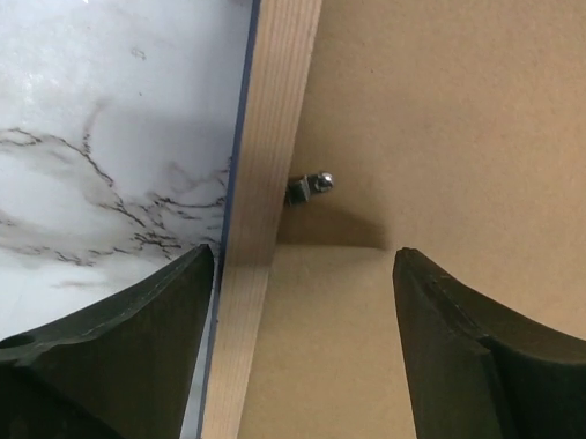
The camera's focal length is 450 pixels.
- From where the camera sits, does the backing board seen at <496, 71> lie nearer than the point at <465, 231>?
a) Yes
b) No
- a)
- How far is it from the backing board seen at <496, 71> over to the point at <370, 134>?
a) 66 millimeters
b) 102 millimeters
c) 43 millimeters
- c)
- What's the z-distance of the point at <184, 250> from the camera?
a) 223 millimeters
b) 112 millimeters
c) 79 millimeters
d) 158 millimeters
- d)
